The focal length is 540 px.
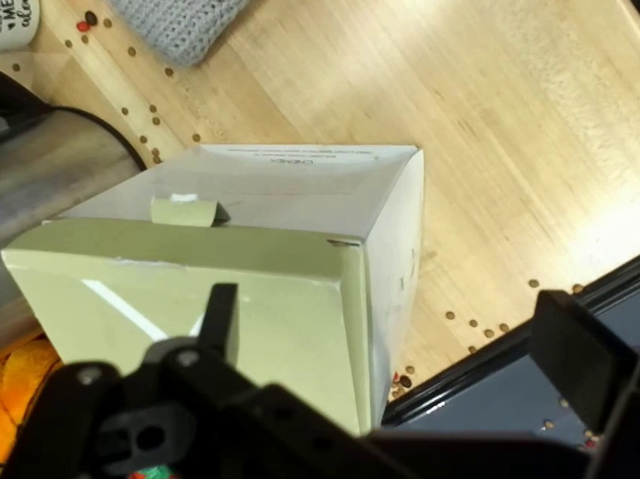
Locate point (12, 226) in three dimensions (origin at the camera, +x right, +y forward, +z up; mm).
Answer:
(-190, 321, 8)

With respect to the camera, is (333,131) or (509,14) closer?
(509,14)

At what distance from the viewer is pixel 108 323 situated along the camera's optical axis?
243 mm

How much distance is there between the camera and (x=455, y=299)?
0.38 m

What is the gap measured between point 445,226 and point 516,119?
3.09 inches

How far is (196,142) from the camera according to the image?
0.39m

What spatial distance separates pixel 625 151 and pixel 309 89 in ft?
0.61

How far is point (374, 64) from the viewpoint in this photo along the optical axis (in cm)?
32.8

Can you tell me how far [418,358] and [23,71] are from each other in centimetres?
37.6

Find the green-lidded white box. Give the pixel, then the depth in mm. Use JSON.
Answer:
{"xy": [257, 270], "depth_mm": 199}

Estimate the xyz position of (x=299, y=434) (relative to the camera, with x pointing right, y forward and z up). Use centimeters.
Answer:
(-0.3, 8.5, -3.1)

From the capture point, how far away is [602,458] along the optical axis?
0.08 m

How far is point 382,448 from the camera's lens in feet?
0.29

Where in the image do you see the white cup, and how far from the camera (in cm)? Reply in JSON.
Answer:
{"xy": [12, 17], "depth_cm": 35.9}

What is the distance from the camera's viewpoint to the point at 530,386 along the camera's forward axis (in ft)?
1.23

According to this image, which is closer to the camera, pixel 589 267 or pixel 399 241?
pixel 399 241

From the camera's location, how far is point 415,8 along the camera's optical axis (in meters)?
0.31

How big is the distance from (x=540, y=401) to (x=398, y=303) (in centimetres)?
16.0

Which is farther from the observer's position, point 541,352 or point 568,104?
point 568,104
